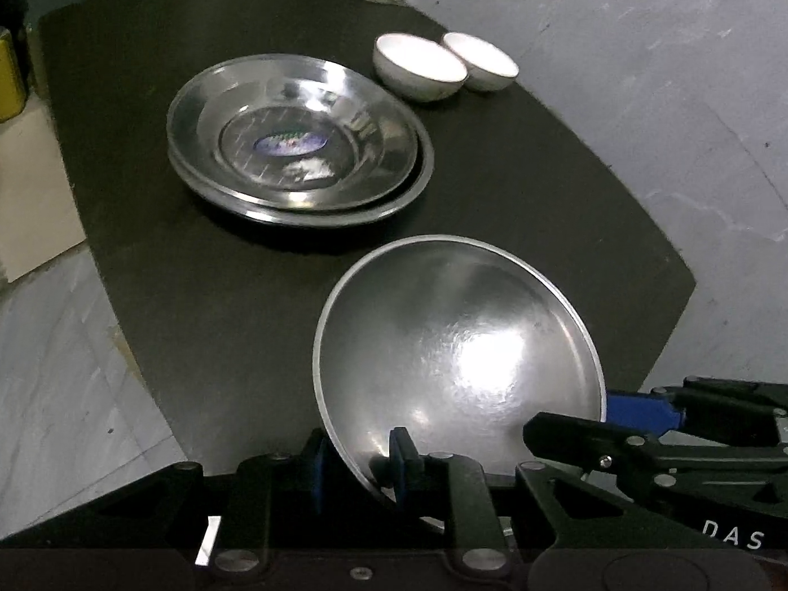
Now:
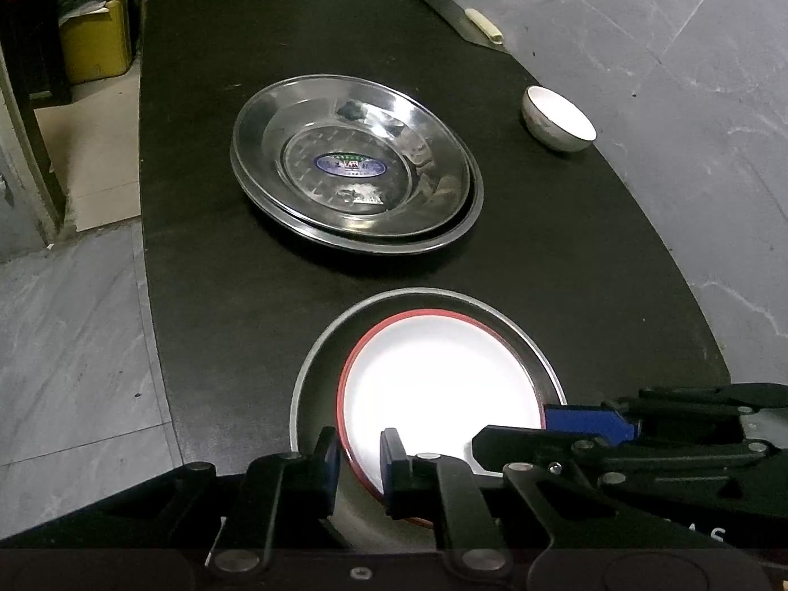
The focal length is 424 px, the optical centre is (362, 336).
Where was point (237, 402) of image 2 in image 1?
[246, 413]
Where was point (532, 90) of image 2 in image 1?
[447, 38]
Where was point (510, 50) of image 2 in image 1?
[412, 3]
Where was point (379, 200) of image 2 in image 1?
[330, 172]
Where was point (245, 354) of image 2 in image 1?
[240, 361]
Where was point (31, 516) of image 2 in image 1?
hidden
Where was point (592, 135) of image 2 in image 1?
[514, 71]
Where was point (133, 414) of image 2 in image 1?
[110, 452]
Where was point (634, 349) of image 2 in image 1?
[602, 268]
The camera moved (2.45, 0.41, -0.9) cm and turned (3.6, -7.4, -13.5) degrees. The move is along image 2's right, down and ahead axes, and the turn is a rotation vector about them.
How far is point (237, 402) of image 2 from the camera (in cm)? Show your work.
In image 1: (246, 413)
Lens distortion: small
With the camera's turn undone = (246, 413) rotated by (-3.6, 7.4, 13.5) degrees = (284, 415)
Shift in x = 284 - 237 = 47 px
Pixels from centre = 284 - 362 = -78 px
Depth = (focal length * move right - pixels from centre * move ahead) / shift = (424 * 2.45 - (-78) * (-0.9)) / 47 = (1038.8 - 70.2) / 47 = 968.6 / 47 = 20.6 cm
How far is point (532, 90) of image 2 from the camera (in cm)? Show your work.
In image 1: (447, 38)
Lens distortion: too large to triangulate
Estimated depth: about 36.0 cm
